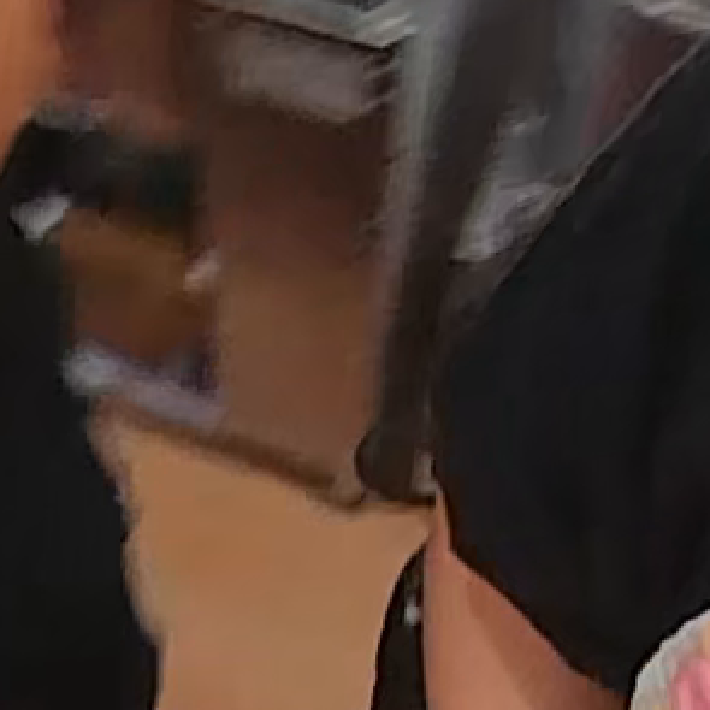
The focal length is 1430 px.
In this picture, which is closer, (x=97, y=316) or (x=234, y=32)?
(x=234, y=32)

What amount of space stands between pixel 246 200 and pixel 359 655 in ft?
1.63

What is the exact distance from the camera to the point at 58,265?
1.46m

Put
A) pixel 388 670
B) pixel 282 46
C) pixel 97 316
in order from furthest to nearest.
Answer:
1. pixel 97 316
2. pixel 282 46
3. pixel 388 670

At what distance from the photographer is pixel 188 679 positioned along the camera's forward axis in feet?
4.74

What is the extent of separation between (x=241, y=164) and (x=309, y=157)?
0.07 meters

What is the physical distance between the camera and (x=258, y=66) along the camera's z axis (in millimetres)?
1105

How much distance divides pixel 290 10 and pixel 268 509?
0.68 meters

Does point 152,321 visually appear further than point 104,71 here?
Yes

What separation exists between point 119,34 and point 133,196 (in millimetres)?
225

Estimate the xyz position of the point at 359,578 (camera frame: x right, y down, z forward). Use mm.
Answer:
(4, 247, 1579)

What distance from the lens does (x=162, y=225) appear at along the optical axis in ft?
4.80

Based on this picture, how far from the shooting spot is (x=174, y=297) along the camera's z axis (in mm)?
1519

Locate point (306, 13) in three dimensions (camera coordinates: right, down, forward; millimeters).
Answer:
(-37, -252, 1065)

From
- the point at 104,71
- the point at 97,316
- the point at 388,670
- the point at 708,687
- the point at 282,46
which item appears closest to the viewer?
the point at 708,687

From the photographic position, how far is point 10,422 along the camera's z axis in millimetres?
1509

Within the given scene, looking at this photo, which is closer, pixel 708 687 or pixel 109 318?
pixel 708 687

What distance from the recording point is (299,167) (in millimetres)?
1423

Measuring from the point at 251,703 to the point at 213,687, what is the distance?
0.04 m

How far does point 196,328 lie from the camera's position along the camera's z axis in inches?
60.97

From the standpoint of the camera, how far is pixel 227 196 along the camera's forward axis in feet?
4.65

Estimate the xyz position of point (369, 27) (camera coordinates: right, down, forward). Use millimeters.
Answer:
(9, -243, 1076)

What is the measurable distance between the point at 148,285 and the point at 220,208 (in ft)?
0.45
